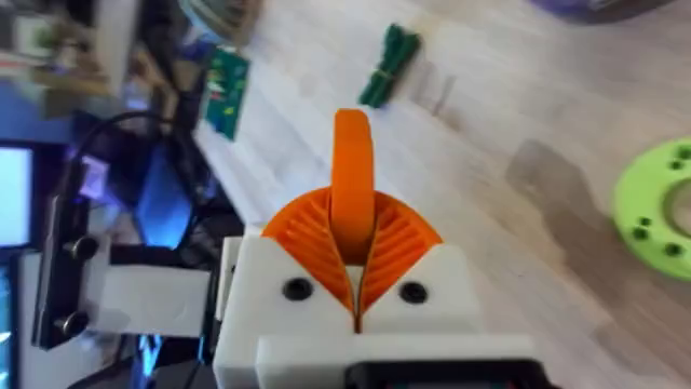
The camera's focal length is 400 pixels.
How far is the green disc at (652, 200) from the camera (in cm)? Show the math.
True size ≈ 7.5 cm
Edges: (652, 149), (652, 266)
Size in pixels = 266 - 149 = 117 px
Depth = focal length · true size / size in pixels = 400 · 7.5 / 117 = 25.6 cm
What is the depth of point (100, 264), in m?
0.324
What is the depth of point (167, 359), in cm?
43.8
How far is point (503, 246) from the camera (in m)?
0.349
